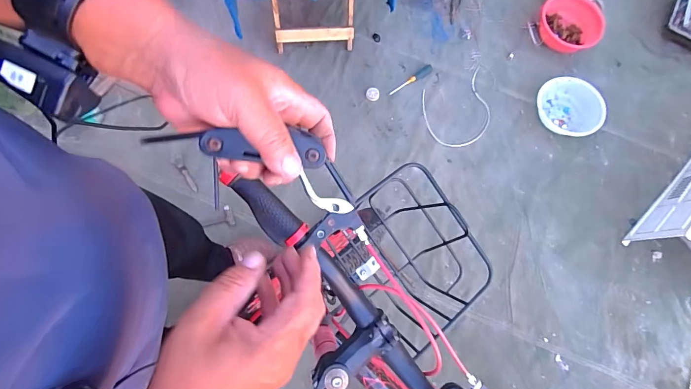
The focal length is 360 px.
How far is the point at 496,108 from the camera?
142.8 cm

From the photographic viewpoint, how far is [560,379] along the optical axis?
1.150 metres

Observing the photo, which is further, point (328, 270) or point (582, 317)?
point (582, 317)

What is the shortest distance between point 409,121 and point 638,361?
1.086 meters

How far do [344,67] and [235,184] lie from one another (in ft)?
4.002

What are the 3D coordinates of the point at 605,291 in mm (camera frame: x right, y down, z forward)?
(871, 326, 1234)

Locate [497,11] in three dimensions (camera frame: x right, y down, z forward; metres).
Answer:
(0.636, -0.766, 1.518)

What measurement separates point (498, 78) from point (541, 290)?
2.699 feet

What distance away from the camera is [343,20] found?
5.343 ft

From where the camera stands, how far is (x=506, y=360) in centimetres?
116.3

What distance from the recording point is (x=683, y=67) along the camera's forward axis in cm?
143.0

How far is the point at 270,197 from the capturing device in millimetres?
395

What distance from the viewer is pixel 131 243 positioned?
34.7 cm

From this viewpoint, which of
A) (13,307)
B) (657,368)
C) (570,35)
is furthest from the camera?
(570,35)

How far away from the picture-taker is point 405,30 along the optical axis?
148.8cm

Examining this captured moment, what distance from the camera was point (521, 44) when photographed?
1.472 metres

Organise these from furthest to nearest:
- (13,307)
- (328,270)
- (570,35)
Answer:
(570,35) → (328,270) → (13,307)

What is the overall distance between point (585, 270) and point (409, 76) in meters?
0.952

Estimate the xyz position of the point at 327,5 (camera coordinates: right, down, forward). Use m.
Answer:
(-0.082, -0.823, 1.565)

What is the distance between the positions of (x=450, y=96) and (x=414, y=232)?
55.7cm

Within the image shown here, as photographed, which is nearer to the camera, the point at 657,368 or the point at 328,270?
the point at 328,270

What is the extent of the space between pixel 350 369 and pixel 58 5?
42.0cm

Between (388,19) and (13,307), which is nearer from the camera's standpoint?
(13,307)
